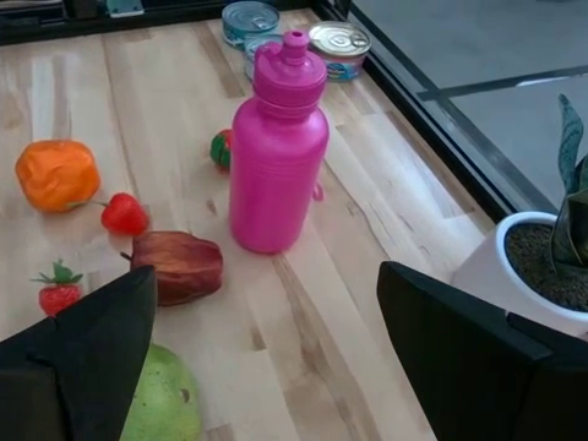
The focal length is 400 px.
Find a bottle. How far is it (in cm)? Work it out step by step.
Location: (281, 124)
Opposite edges: (232, 140), (325, 143)
Apparent size = sqrt((325 - 232)^2 + (143 - 140)^2) = 93 px
Physical size: about 6.6 cm
Depth = focal length * physical size / apparent size = 400 * 6.6 / 93 = 28.4 cm
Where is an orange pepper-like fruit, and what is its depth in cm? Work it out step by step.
Location: (58, 173)
Opposite edges: (21, 186), (94, 161)
Apparent size = sqrt((94 - 21)^2 + (186 - 161)^2) = 77 px
Physical size: about 6.7 cm
Depth = focal length * physical size / apparent size = 400 * 6.7 / 77 = 34.8 cm
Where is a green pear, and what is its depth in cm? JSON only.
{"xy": [163, 417], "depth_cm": 23.3}
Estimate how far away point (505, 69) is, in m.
2.165
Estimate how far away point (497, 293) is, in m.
0.304
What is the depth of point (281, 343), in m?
0.329
